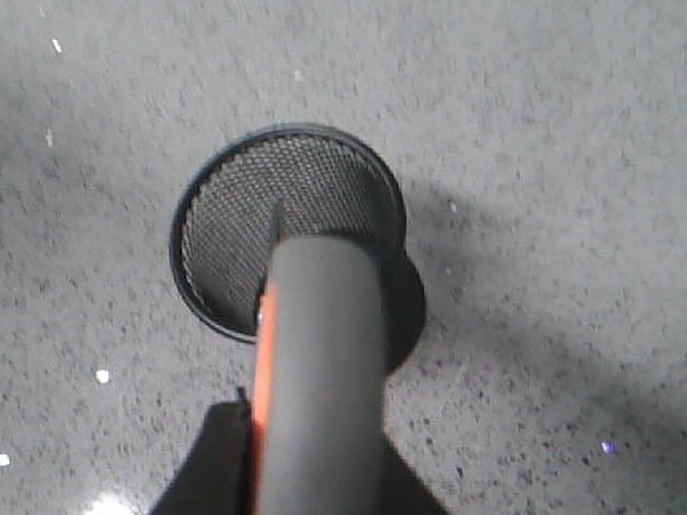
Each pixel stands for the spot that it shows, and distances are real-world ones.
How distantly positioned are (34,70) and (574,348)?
13.75 inches

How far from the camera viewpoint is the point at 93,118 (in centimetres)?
44.4

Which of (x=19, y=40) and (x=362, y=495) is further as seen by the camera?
(x=19, y=40)

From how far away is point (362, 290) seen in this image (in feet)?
0.248

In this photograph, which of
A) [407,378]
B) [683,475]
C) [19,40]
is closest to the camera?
[683,475]

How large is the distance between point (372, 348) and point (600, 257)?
0.306m

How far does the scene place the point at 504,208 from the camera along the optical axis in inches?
14.79

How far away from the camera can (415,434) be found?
34.3 cm

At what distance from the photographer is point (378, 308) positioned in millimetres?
76

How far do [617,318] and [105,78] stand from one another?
12.16 inches

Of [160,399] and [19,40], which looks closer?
[160,399]

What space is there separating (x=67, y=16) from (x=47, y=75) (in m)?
0.044

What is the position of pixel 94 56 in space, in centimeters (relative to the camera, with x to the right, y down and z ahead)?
(-15.0, -12.1, 46.3)

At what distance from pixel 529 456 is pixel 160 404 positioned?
0.556ft

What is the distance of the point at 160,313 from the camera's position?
1.278 feet

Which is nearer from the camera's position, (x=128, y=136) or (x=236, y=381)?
(x=236, y=381)

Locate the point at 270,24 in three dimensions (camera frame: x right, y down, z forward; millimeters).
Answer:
(-42, -134, 445)

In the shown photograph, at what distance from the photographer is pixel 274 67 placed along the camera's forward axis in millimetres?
432

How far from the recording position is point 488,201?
378 millimetres

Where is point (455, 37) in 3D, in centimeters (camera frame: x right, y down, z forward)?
(5.9, -11.6, 41.8)

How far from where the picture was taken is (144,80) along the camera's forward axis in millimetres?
447

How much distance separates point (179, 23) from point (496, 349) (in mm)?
268

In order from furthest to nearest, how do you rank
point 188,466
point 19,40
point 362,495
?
point 19,40
point 188,466
point 362,495
